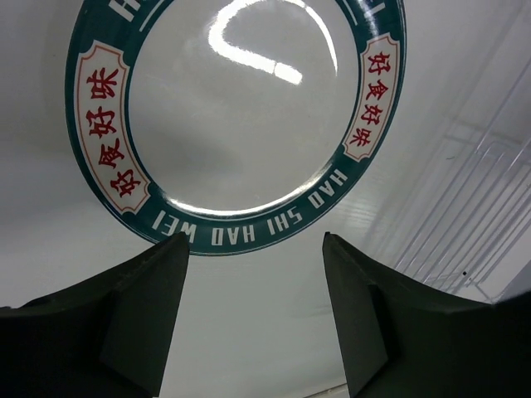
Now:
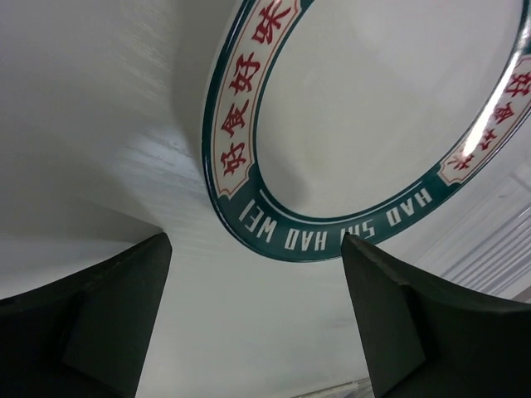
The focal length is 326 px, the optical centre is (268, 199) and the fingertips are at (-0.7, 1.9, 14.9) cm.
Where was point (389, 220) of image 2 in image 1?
[313, 203]
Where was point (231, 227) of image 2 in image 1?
[146, 236]
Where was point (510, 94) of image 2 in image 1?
[376, 72]
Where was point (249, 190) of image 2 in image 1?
[155, 203]
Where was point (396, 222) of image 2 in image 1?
[320, 204]
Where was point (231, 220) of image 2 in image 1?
[144, 230]
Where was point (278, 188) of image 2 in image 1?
[186, 197]
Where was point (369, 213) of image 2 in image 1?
[291, 201]
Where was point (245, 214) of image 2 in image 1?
[158, 223]
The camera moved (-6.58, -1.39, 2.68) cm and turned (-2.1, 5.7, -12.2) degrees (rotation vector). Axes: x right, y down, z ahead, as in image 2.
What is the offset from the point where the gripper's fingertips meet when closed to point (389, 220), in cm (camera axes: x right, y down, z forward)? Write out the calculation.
Same point in image 1: (313, 203)
Lens distortion: small
Without the rotation = (313, 203) rotated by (2.1, -5.7, 12.2) degrees = (280, 197)
Shift in x = 280 − 389 = -109 px
Pixels from centre = 280 − 268 = 12 px
Depth = (focal length × move right − pixels from centre × move ahead) / shift = (326 × (-6.58) − 12 × 2.68) / (-109) = (-2145.08 − 32.16) / (-109) = -2177.24 / (-109) = 20.0 cm
Right of the camera = (x − centre x) × depth / focal length = (389 − 268) × 20.0 / 326 = 7.4 cm
Down from the camera = (y − centre y) × depth / focal length = (220 − 199) × 20.0 / 326 = 1.3 cm
Offset = (right, down, depth) − fingertips = (7.4, 1.3, 20.0) − (-0.7, 1.9, 14.9) = (8.1, -0.6, 5.1) cm
Between the fingers? no
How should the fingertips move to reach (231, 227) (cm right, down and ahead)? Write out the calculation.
Same point in image 1: (146, 236)
Lens distortion: small
Without the rotation = (146, 236) rotated by (2.1, -5.7, 12.2) degrees = (104, 194)
Shift in x = 104 − 231 = -127 px
Pixels from centre = 104 − 268 = -164 px
Depth = (focal length × move right − pixels from centre × move ahead) / shift = (326 × (-6.58) − (-164) × 2.68) / (-127) = (-2145.08 − (-439.52)) / (-127) = -1705.56 / (-127) = 13.4 cm
Right of the camera = (x − centre x) × depth / focal length = (231 − 268) × 13.4 / 326 = -1.5 cm
Down from the camera = (y − centre y) × depth / focal length = (227 − 199) × 13.4 / 326 = 1.2 cm
Offset = (right, down, depth) − fingertips = (-1.5, 1.2, 13.4) − (-0.7, 1.9, 14.9) = (-0.8, -0.7, -1.5) cm
Between the fingers? maybe
